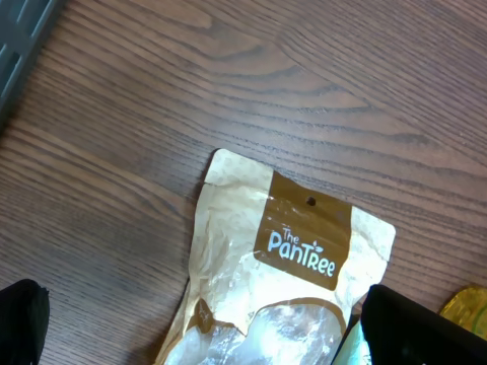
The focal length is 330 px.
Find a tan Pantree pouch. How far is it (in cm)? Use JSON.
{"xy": [291, 248], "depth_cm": 21.4}
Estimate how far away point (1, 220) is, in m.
0.226
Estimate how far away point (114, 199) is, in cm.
23.2
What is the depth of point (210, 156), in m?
0.236
